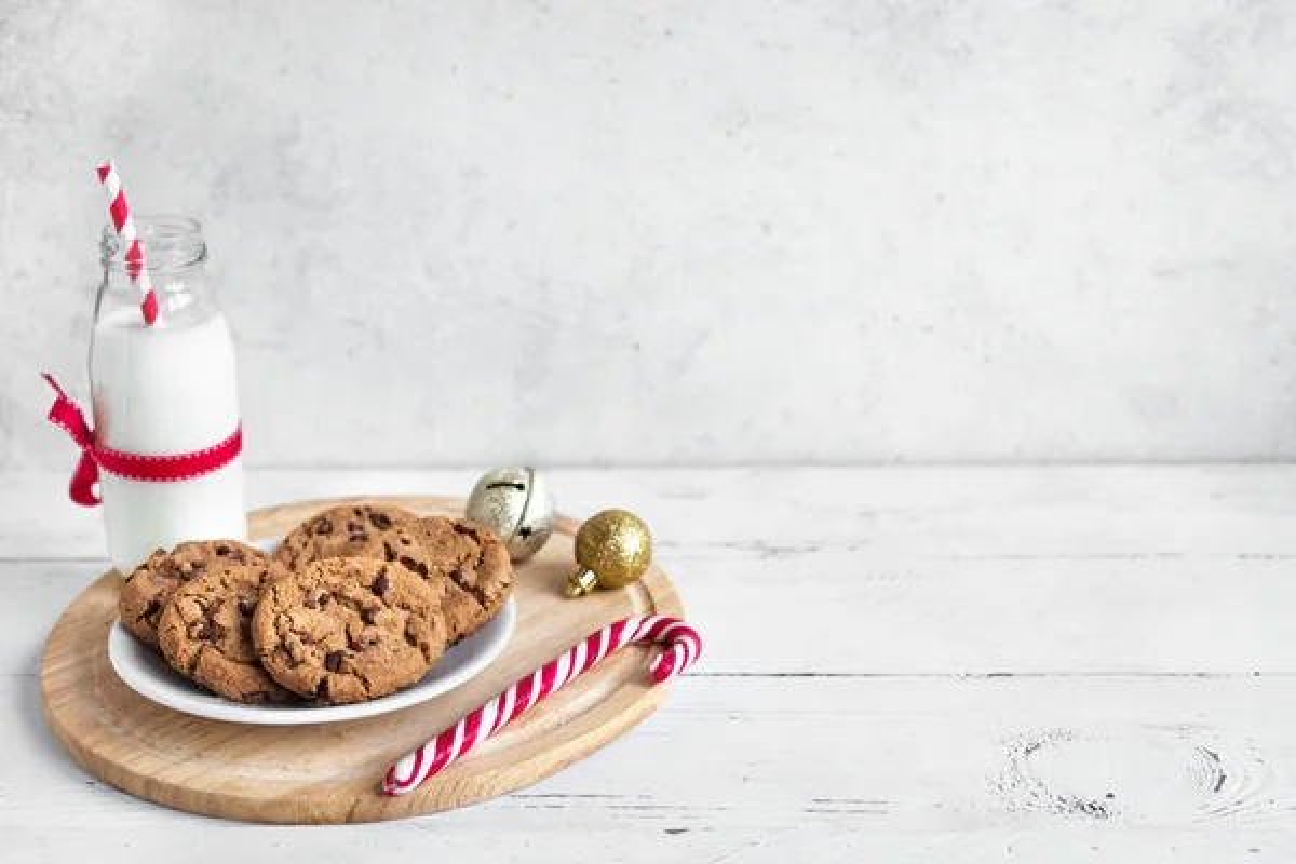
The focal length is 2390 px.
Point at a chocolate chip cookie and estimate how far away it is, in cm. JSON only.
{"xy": [348, 629], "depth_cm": 93.9}
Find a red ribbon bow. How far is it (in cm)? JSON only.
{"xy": [130, 461], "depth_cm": 104.6}
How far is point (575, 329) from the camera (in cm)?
121.3
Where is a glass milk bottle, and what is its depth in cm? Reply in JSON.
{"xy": [165, 394], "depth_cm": 103.5}
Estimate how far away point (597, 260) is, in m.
1.198
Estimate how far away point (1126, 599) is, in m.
1.086
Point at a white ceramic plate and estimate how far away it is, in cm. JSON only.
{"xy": [230, 711], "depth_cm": 91.6}
